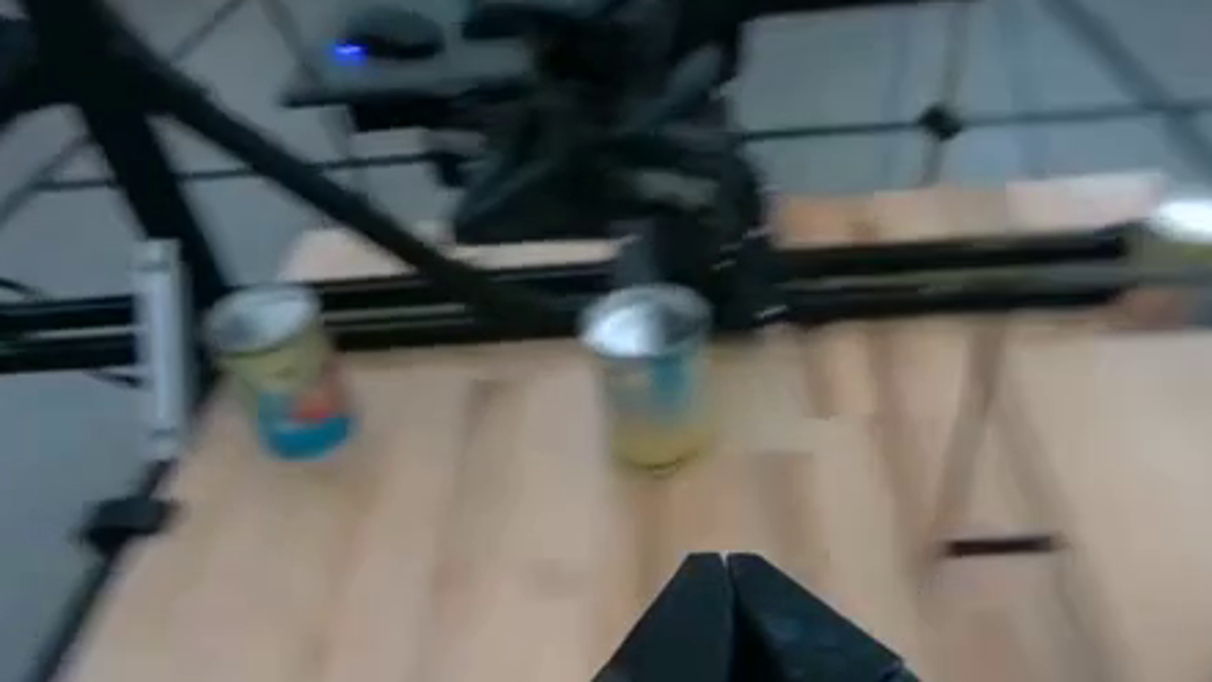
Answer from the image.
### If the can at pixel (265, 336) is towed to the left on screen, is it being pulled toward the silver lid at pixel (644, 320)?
No.

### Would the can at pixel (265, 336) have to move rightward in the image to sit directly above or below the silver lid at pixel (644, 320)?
Yes.

